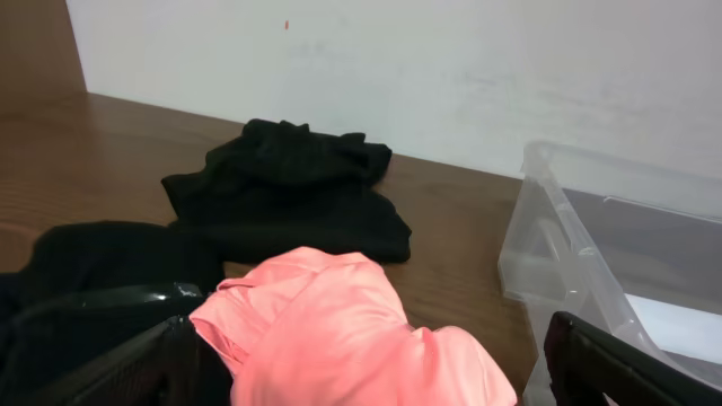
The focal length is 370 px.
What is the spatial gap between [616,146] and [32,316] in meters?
0.707

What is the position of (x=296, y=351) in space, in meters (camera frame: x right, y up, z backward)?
(-0.043, -0.093, -0.230)

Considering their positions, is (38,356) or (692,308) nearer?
(38,356)

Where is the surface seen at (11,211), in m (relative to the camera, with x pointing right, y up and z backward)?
(-0.342, -0.007, -0.352)

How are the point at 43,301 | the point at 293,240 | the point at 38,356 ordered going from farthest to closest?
the point at 293,240 > the point at 43,301 > the point at 38,356

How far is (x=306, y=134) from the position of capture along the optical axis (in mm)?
483

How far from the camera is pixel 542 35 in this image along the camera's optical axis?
50.3 cm

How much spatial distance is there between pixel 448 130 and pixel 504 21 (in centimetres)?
16.9

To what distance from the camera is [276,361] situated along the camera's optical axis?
0.225 metres

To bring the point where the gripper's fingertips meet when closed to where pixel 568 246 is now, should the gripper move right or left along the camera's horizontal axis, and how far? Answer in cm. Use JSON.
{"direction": "right", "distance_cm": 12.8}

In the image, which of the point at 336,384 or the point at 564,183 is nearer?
the point at 336,384

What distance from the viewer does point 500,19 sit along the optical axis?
1.641ft

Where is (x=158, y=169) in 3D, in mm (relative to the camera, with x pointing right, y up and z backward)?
(-260, 43, -460)

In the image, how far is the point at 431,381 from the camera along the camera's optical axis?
0.702ft

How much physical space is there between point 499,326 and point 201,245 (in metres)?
0.268

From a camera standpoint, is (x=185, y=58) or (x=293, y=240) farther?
(x=185, y=58)

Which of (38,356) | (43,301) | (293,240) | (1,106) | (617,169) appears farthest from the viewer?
(1,106)

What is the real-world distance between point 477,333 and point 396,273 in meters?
0.093

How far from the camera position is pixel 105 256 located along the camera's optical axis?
0.855 feet

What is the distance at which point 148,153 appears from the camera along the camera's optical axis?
48.9 cm

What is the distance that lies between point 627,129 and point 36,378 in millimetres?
708

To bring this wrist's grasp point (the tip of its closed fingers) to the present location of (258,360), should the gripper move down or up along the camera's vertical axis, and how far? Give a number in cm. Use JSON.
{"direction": "down", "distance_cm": 6.3}

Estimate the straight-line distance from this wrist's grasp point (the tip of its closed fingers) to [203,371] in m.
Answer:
0.162

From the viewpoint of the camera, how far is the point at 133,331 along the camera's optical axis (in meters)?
0.219

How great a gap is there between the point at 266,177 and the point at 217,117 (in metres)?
0.325

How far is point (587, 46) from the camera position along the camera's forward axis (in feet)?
1.651

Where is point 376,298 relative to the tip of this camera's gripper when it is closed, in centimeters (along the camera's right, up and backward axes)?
(1.0, -3.7, -17.9)
